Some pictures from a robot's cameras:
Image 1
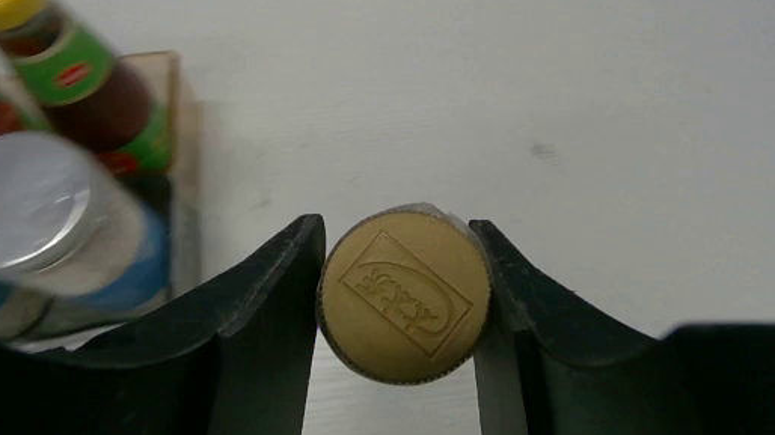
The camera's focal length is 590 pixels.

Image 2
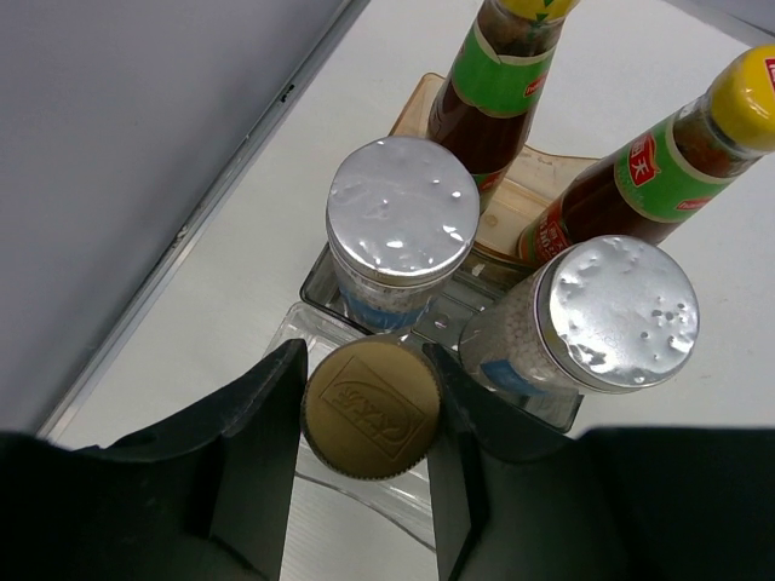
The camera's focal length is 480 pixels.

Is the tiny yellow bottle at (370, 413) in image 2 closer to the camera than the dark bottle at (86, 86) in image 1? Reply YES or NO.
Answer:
YES
